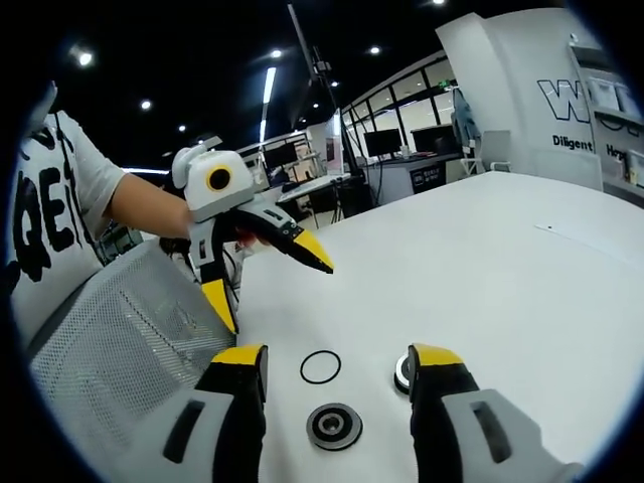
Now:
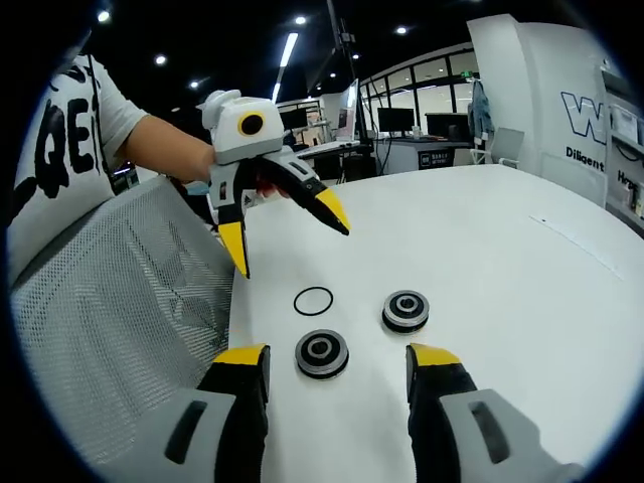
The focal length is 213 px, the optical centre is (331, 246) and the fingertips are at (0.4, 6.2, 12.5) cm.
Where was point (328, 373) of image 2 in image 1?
[342, 447]
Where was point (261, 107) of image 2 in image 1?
[226, 160]
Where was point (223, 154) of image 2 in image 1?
[198, 212]
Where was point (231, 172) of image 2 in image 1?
[209, 228]
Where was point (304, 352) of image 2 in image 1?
[316, 429]
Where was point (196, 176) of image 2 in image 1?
[179, 235]
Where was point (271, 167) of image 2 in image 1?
[246, 218]
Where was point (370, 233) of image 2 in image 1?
[367, 273]
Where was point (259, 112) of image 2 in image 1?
[224, 165]
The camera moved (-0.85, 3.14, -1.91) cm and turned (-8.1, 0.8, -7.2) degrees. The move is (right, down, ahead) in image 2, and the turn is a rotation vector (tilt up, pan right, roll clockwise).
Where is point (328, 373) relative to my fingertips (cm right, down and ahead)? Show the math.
In image 1: (342, 447)
Lens distortion: too large to triangulate
Depth by eye ≈ 13.8 cm
Right of the camera ≈ -0.2 cm
Down from the camera ≈ 9.4 cm
From the fingertips = (right, down, depth) - fingertips = (-0.2, 9.4, 13.8) - (0.4, 6.2, 12.5) = (-0.6, 3.2, 1.3) cm
Between the fingers? no
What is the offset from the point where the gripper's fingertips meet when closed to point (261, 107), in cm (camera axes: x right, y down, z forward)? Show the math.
In image 1: (226, 160)
Lens distortion: too large to triangulate
Depth by eye ≈ 16.6 cm
Right of the camera ≈ -6.9 cm
Down from the camera ≈ -13.6 cm
From the fingertips = (right, down, depth) - fingertips = (-6.9, -13.6, 16.6) - (0.4, 6.2, 12.5) = (-7.3, -19.8, 4.1) cm
Between the fingers? no
